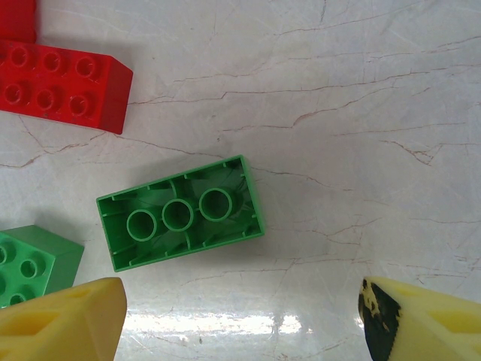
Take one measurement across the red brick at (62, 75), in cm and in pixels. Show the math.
Physical size ≈ 3.0 cm
Edges: (54, 120), (68, 50)
Size in pixels = √((68 − 54)² + (120 − 50)²) = 71 px
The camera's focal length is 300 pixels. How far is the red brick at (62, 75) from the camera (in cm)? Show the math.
Depth = focal length × physical size ÷ size in pixels = 300 × 3.0 ÷ 71 = 12.7 cm
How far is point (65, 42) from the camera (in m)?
0.15
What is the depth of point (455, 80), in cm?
12.0
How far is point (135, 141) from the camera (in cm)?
14.2
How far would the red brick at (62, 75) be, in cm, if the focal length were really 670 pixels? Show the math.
Depth = focal length × physical size ÷ size in pixels = 670 × 3.0 ÷ 71 = 28.3 cm
